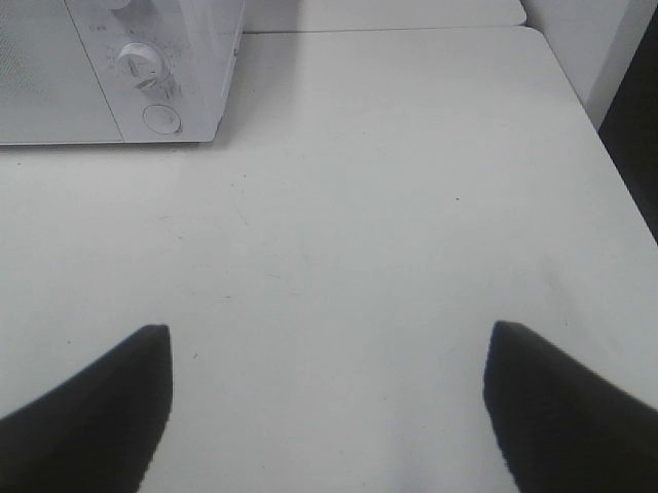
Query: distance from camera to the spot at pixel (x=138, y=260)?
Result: 447 mm
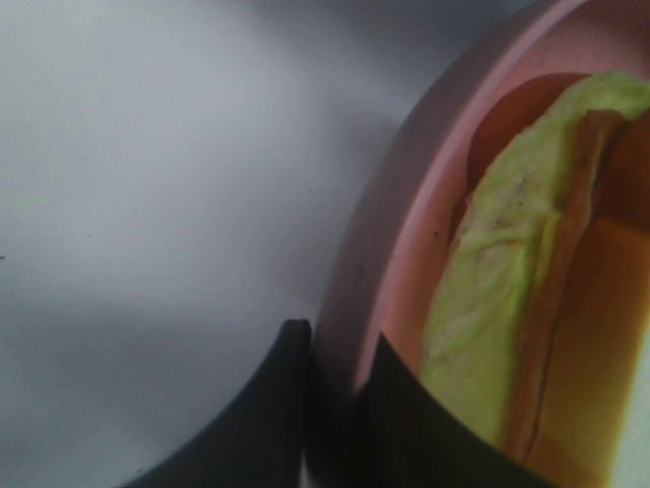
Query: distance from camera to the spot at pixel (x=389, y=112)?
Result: 281 mm
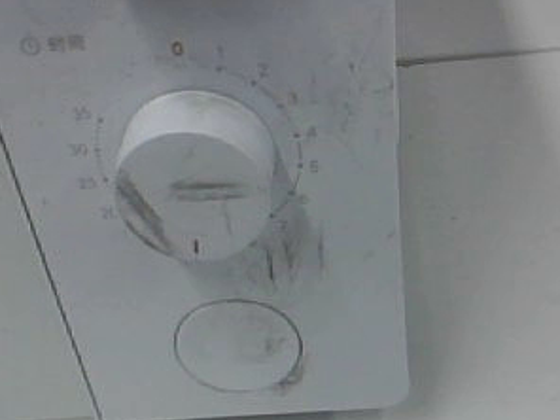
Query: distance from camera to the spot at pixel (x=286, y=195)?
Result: 230 mm
